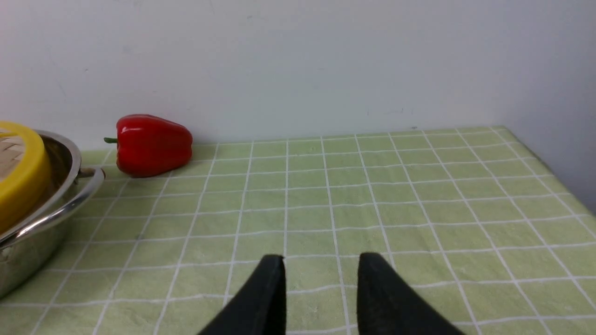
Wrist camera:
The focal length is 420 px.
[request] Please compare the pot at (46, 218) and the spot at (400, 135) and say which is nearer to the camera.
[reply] pot at (46, 218)
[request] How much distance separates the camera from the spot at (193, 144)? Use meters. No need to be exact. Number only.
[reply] 0.60
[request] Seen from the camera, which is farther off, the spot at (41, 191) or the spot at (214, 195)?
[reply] spot at (214, 195)
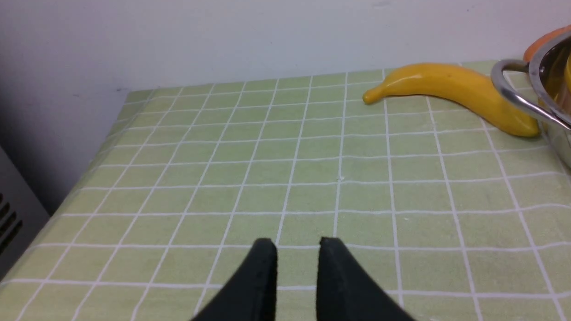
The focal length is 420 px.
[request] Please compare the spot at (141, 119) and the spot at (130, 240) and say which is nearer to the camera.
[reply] spot at (130, 240)
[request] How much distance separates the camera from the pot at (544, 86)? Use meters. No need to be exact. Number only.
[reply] 0.33
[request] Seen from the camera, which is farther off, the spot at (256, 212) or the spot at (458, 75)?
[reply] spot at (458, 75)
